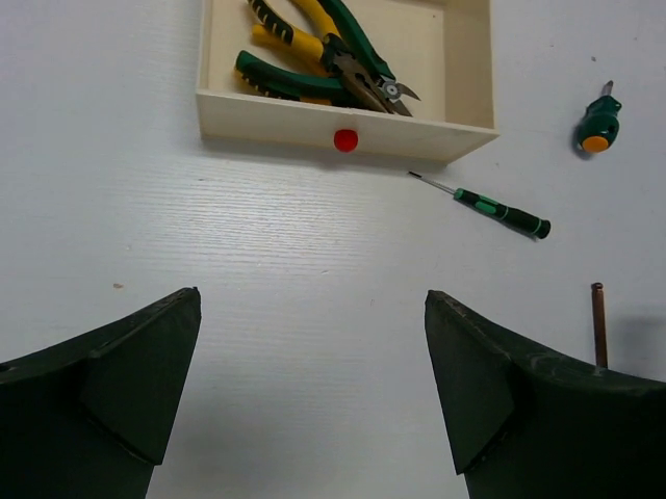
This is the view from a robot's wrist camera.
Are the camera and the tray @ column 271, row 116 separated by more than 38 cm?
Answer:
Nope
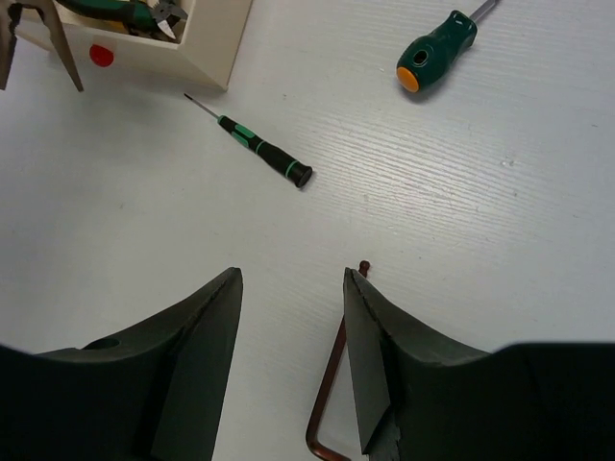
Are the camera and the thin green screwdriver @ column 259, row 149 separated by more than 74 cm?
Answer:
Nope
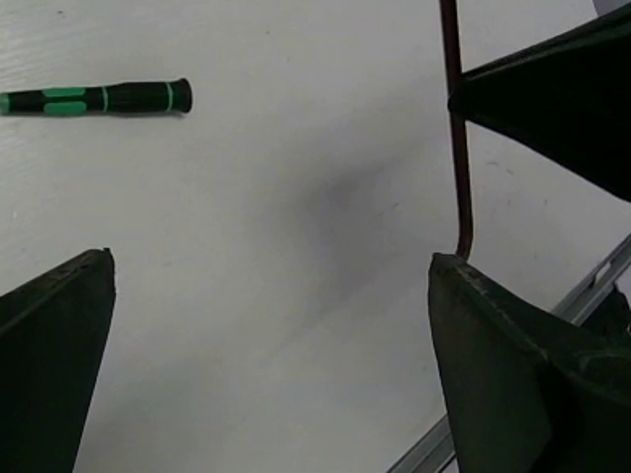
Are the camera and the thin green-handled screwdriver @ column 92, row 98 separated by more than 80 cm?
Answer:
Nope
